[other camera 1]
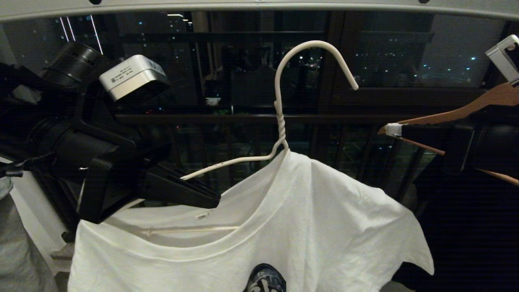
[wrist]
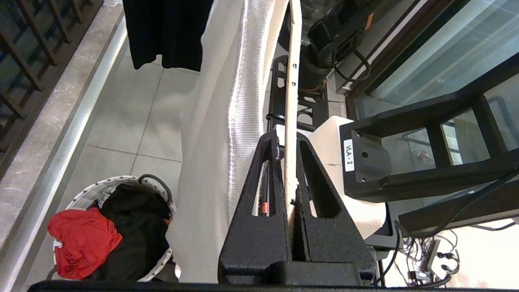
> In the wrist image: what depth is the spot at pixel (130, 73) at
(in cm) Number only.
136.0
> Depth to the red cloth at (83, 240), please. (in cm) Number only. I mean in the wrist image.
76.4
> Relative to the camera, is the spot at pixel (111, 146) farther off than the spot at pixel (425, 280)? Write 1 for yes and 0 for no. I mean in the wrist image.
1
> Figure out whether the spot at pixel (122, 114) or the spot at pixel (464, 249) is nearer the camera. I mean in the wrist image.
spot at pixel (464, 249)
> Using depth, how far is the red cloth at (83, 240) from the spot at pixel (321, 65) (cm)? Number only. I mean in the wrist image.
80.7
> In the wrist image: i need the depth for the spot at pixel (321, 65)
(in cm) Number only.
56.6
